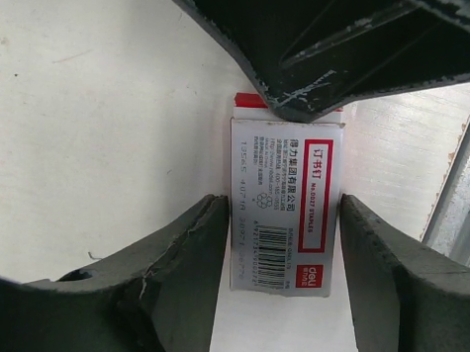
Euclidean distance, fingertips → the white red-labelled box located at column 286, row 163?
0.9 inches
